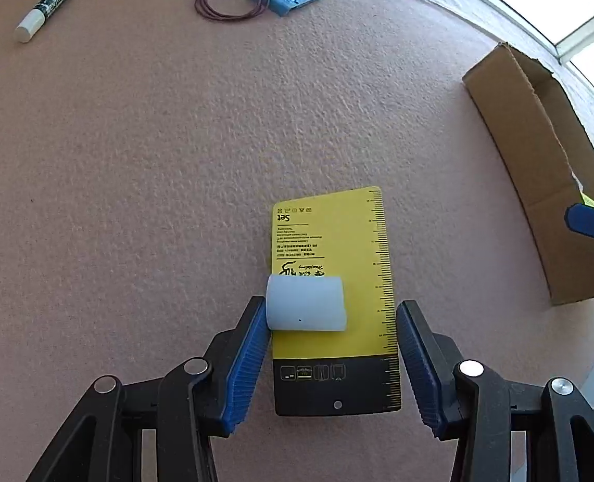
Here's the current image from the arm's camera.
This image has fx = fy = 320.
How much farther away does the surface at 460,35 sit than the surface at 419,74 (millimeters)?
80 mm.
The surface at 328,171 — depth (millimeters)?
173 mm.
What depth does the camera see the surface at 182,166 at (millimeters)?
144 mm.
